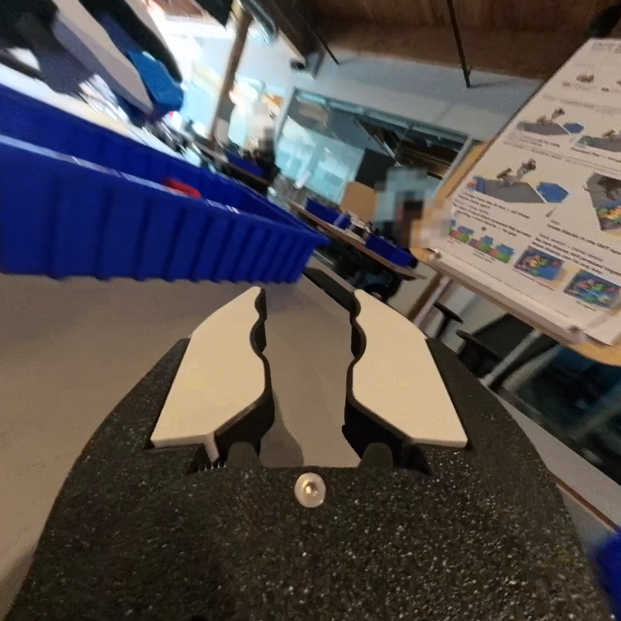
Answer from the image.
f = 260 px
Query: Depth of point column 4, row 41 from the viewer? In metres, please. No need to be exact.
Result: 0.18 m
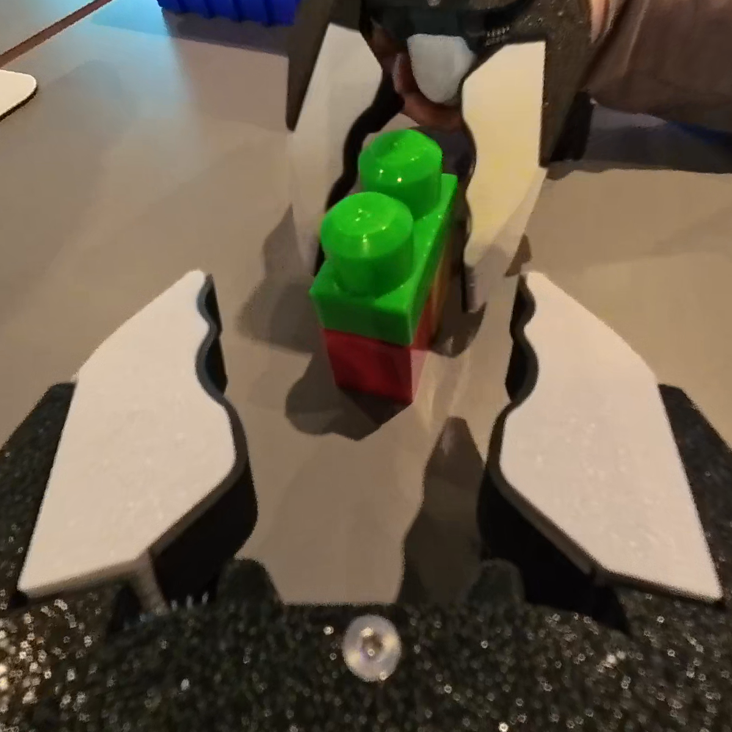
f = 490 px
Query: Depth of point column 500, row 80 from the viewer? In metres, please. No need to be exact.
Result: 0.15 m
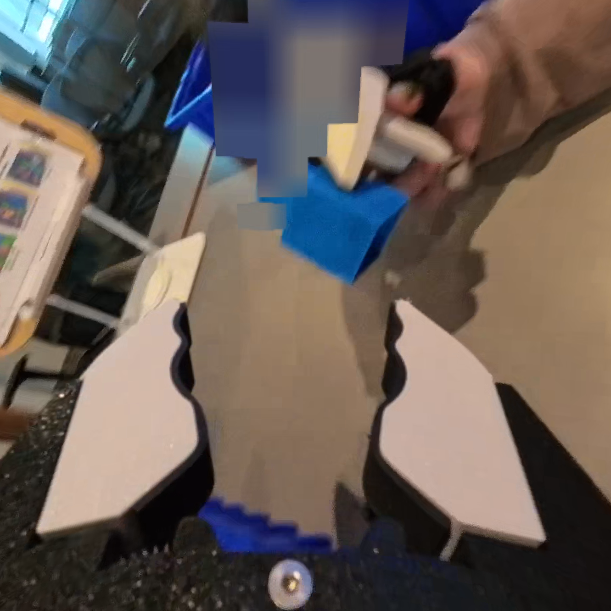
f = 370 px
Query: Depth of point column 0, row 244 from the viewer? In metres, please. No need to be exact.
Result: 0.45 m
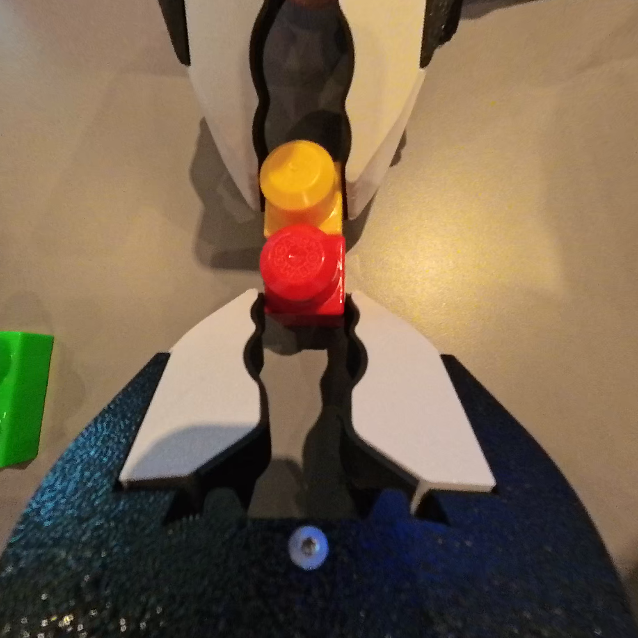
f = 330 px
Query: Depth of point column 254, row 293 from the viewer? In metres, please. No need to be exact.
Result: 0.12 m
